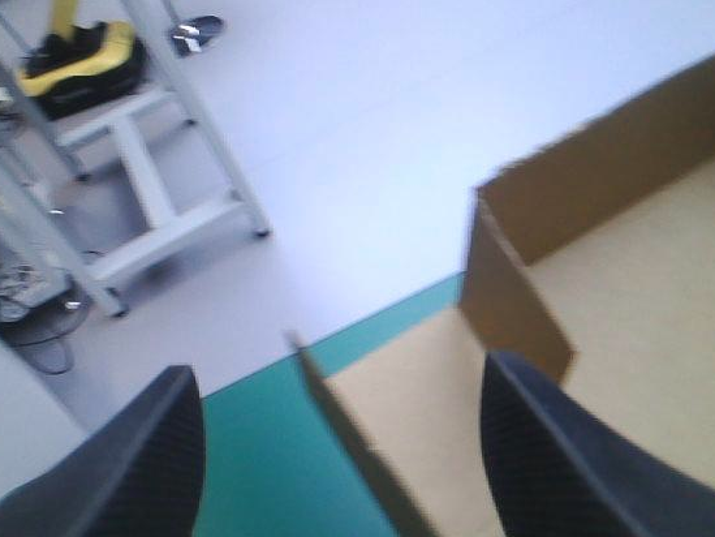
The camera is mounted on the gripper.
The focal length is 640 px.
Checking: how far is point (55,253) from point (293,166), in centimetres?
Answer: 91.4 cm.
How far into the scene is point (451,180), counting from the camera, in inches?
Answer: 84.5 in.
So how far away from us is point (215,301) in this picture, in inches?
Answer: 83.0 in.
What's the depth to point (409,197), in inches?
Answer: 85.1 in.
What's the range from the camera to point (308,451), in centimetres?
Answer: 68.2 cm.
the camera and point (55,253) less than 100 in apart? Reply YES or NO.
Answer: YES.
